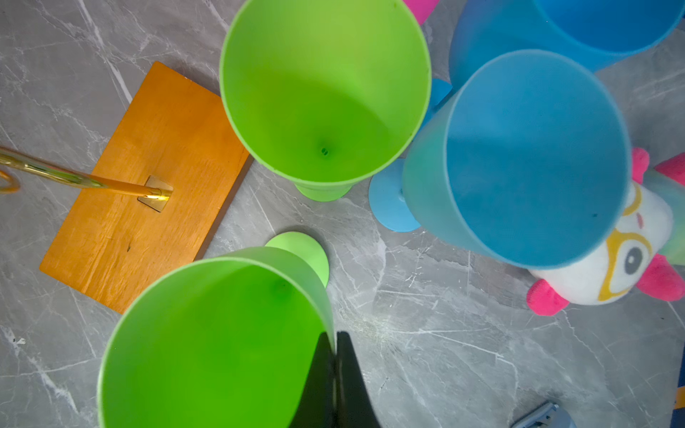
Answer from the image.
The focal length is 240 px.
How far back from the lens is pixel 113,375? Use cm. Tell me briefly. Answer: Measured from the camera, pixel 113,375 is 8 cm away.
Find out if pixel 184,15 is farther than 10 cm from the camera
Reply YES or NO. Answer: YES
Please tell me the depth of pixel 397,245 as seen from the camera. Use cm. Tell me briefly. Answer: The camera depth at pixel 397,245 is 26 cm.
Can you tell if pixel 160,36 is closer to the camera than pixel 374,56? Reply YES or NO. Answer: NO
Between pixel 160,36 and pixel 113,375, how far is it? Use cm. Tell me briefly. Answer: The Euclidean distance from pixel 113,375 to pixel 160,36 measures 30 cm.
Which is the more distant of pixel 122,176 and pixel 465,242? Use a full sentence. Answer: From the camera's viewpoint, the farther of pixel 122,176 and pixel 465,242 is pixel 122,176.
Please compute the straight-line distance between pixel 465,242 and pixel 122,176. Use cm. Use a full sentence. Answer: The real-world distance between pixel 465,242 and pixel 122,176 is approximately 29 cm.
